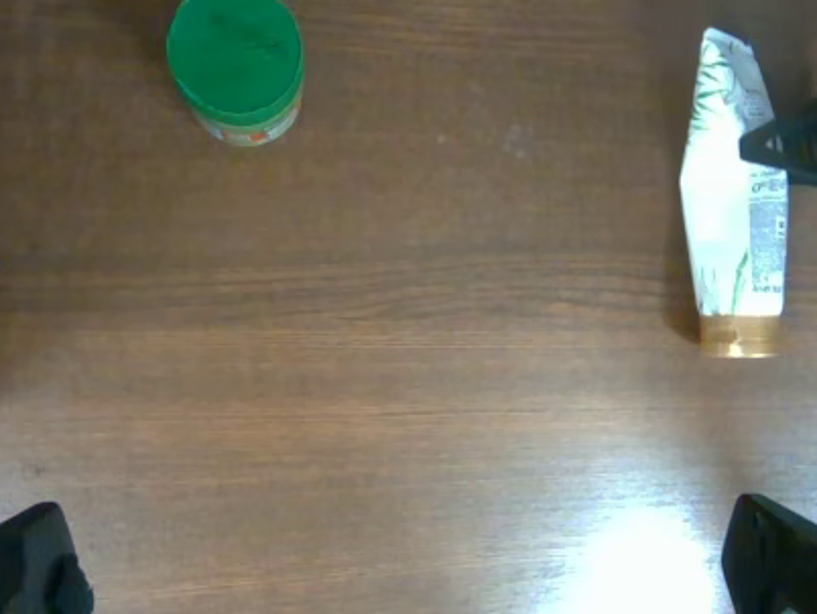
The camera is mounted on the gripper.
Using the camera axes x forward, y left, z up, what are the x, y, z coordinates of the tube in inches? (16.7, -8.4, 2.9)
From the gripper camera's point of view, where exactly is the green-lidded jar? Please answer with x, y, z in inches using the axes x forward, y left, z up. (12.7, 3.3, 5.1)
